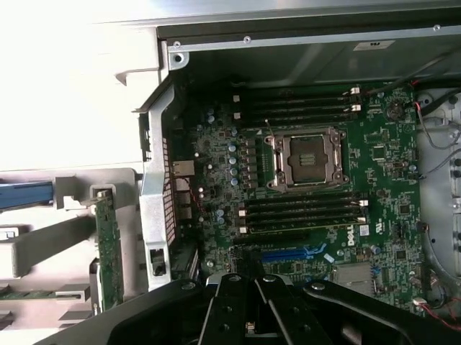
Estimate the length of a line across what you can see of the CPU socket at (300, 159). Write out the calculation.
Actual span ≈ 8.4 cm
Edges: (273, 162), (341, 157)
Apparent span = sqrt((341 - 273)^2 + (162 - 157)^2) = 68 px
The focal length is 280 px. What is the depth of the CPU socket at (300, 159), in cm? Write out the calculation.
Distance from the camera = focal length * actual span / apparent span = 280 * 8.4 / 68 = 34.6 cm
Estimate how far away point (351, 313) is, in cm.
9.0
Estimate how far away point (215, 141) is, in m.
0.348
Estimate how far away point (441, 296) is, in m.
0.359
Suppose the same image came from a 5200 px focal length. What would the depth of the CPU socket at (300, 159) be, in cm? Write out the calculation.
Distance from the camera = focal length * actual span / apparent span = 5200 * 8.4 / 68 = 642.4 cm
